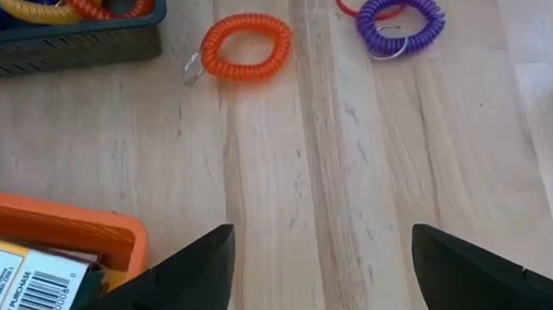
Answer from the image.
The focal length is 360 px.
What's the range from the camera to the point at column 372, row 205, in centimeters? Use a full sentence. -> Seen from the camera, the point at column 372, row 205 lies at a depth of 19.7 centimetres.
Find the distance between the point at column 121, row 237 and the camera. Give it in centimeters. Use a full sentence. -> The camera's distance to the point at column 121, row 237 comes out to 14.2 centimetres.
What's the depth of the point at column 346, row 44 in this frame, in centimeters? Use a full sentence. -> The camera sees the point at column 346, row 44 at a depth of 22.2 centimetres.
